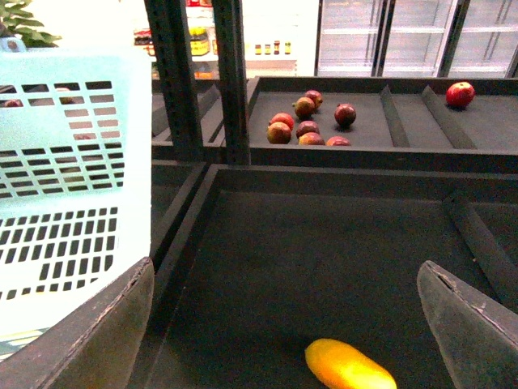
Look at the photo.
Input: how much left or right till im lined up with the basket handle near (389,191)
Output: I can't see the basket handle here.
Input: Give the pixel coordinates of an orange-yellow mango.
Output: (348,367)
